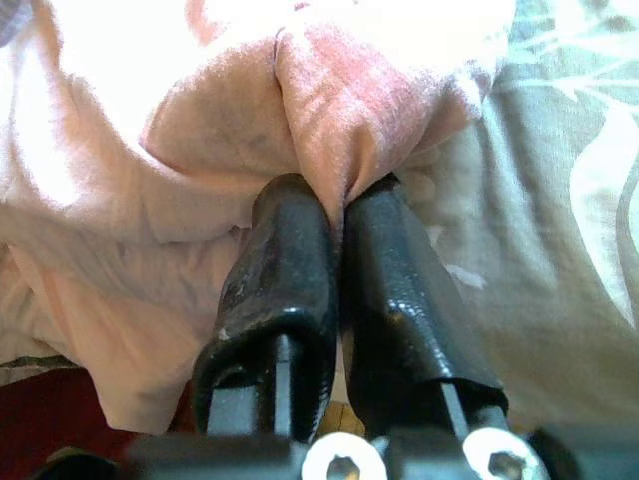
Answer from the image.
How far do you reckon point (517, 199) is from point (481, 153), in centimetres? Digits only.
2.1
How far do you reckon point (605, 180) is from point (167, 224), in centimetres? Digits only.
14.3
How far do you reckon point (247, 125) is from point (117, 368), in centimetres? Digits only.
16.6
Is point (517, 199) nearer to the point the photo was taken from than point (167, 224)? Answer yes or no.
no
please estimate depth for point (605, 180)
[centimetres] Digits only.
13.3
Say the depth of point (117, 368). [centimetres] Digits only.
19.5
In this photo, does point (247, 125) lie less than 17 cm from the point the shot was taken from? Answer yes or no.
yes
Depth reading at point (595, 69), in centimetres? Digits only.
14.5
